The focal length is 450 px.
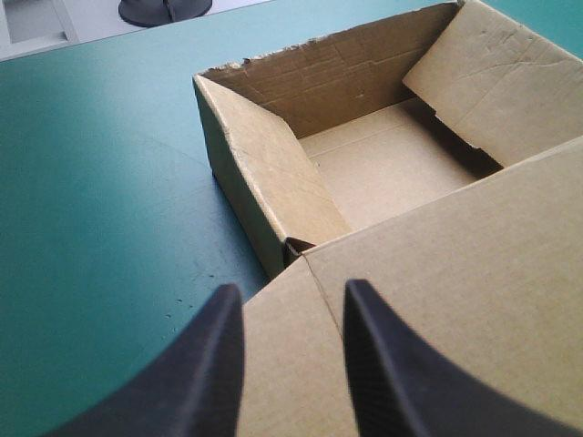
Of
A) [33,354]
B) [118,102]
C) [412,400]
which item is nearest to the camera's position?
[412,400]

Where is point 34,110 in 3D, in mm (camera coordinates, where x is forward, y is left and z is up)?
(529, 295, 100)

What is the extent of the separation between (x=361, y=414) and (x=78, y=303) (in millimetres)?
308

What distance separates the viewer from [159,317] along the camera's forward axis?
1.105ft

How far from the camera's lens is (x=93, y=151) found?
1.544ft

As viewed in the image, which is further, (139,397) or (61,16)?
(61,16)

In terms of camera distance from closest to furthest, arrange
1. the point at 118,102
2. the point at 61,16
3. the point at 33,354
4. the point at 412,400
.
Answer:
the point at 412,400 < the point at 33,354 < the point at 118,102 < the point at 61,16

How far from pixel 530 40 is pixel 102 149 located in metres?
0.408

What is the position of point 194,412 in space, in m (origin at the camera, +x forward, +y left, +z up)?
(0.066, 0.014, -0.032)

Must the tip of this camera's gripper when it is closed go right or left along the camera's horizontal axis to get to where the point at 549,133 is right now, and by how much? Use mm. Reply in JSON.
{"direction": "right", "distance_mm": 199}

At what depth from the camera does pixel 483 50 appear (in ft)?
1.293

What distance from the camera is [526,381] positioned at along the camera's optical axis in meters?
0.185

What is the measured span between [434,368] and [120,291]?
322mm

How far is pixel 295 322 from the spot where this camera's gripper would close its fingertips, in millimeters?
92

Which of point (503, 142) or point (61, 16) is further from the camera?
point (61, 16)

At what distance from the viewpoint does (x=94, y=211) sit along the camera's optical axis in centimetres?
41.4

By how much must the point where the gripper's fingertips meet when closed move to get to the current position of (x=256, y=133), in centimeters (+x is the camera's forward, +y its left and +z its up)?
(22.7, 2.6, 8.0)

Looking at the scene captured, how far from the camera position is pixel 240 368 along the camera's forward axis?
0.360 feet

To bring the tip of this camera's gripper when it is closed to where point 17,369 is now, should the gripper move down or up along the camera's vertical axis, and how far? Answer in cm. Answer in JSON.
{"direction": "down", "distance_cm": 8.9}

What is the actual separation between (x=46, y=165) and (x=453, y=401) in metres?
0.482

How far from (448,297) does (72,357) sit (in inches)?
10.26

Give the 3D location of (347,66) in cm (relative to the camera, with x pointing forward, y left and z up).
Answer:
(41.6, -5.5, 12.0)

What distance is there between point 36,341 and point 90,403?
6.9cm

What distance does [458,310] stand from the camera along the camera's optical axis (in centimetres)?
20.5

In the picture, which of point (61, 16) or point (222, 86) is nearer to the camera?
point (222, 86)

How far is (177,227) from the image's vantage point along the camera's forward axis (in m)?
0.395

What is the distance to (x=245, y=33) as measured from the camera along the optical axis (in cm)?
62.4
